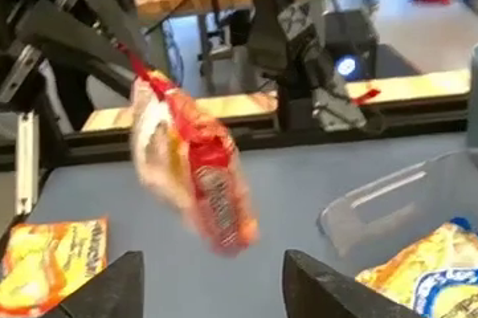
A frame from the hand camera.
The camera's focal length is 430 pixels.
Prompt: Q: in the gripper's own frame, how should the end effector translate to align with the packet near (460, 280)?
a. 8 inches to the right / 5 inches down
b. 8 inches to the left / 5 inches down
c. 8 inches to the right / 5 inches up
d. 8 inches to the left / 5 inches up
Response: a

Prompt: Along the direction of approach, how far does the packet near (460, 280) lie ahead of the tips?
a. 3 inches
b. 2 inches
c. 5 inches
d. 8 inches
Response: d

